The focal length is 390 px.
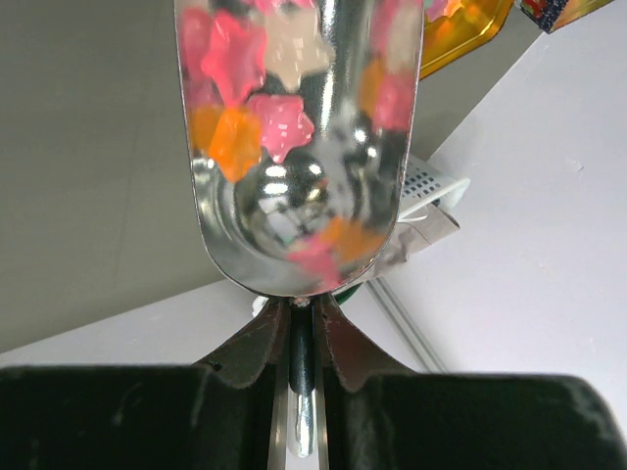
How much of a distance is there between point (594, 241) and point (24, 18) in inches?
25.71

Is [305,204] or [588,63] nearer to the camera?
[305,204]

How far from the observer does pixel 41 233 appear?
321 millimetres

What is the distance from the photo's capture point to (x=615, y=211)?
1.672 ft

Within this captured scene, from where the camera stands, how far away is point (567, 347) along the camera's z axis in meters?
0.594

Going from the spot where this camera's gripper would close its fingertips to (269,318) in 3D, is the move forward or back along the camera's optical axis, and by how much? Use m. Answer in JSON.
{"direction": "back", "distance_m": 0.045}

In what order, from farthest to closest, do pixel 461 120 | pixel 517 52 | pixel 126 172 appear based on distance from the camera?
pixel 461 120, pixel 517 52, pixel 126 172

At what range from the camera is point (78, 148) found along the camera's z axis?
0.273m

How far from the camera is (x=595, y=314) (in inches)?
21.91

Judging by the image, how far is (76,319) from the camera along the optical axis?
47.7 centimetres

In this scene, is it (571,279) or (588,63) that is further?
(571,279)

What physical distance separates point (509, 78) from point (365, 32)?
577 millimetres

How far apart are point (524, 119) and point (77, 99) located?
0.572 metres

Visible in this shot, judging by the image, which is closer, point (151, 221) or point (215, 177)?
point (215, 177)

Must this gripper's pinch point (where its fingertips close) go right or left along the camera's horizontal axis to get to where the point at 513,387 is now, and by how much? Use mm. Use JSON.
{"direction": "right", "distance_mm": 21}

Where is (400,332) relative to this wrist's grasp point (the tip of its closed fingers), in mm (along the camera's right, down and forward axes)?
(184, 175, 648)

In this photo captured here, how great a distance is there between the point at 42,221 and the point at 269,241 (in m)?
0.290

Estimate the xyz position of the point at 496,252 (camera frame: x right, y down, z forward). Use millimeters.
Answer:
(307, 23, 642)

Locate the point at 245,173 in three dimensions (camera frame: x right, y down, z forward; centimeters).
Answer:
(-1.9, -1.8, 10.7)

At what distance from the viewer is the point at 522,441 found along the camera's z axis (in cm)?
3.1

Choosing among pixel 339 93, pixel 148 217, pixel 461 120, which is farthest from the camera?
pixel 461 120

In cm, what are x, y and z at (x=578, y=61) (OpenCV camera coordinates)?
(35.1, -23.5, 50.2)

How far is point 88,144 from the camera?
0.275 m

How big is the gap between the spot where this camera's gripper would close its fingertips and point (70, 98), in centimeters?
20.5

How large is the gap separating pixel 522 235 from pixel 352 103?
595 mm

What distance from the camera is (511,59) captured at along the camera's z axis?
21.15 inches

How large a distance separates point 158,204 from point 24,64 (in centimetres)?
17.7
